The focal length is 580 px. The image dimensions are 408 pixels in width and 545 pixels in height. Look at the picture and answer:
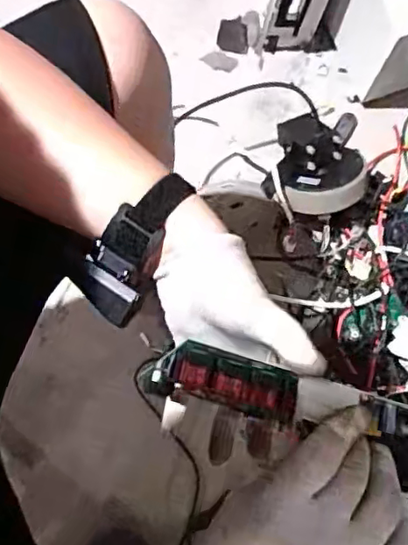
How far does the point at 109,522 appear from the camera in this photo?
876mm

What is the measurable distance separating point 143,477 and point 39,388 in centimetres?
22.9

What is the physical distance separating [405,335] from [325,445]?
0.583 m

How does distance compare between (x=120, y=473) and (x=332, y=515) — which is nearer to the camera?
(x=332, y=515)

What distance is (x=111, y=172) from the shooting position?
0.414m

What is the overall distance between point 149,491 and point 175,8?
842mm

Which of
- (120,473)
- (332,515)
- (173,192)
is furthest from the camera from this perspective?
(120,473)

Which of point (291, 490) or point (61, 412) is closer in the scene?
point (291, 490)

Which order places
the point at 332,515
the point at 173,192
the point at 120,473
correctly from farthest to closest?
the point at 120,473 > the point at 173,192 > the point at 332,515

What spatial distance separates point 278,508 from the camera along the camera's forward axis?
0.287 m

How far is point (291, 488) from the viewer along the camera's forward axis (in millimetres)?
289

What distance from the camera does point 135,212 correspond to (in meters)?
0.383

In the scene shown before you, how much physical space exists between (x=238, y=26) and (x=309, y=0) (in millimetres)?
159

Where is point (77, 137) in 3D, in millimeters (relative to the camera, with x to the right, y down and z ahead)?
(-90, -94, 409)

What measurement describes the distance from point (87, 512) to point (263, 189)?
1.899 feet

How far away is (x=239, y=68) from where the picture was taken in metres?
1.051

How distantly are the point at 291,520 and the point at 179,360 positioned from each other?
10.3 cm

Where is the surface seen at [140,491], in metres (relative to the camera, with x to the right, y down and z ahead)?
(-0.103, 0.351, 0.898)

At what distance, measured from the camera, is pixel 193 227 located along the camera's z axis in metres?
0.383

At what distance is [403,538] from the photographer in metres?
0.303

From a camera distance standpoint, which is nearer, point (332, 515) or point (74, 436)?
point (332, 515)

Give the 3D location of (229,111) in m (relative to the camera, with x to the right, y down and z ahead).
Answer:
(0.042, -0.276, 1.027)

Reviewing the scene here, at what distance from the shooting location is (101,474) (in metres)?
0.913
